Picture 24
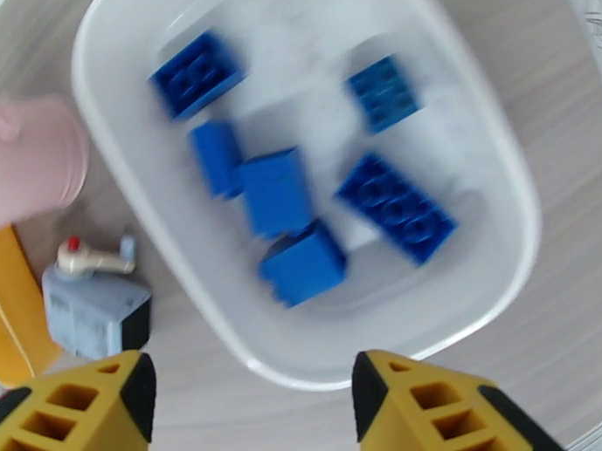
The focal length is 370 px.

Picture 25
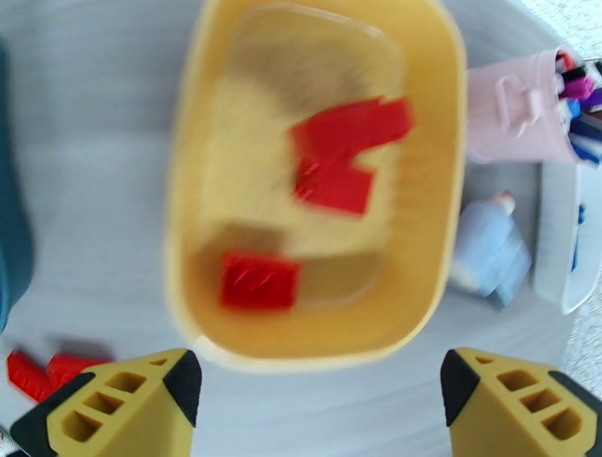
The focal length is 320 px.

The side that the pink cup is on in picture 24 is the left.
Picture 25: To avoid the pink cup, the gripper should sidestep left.
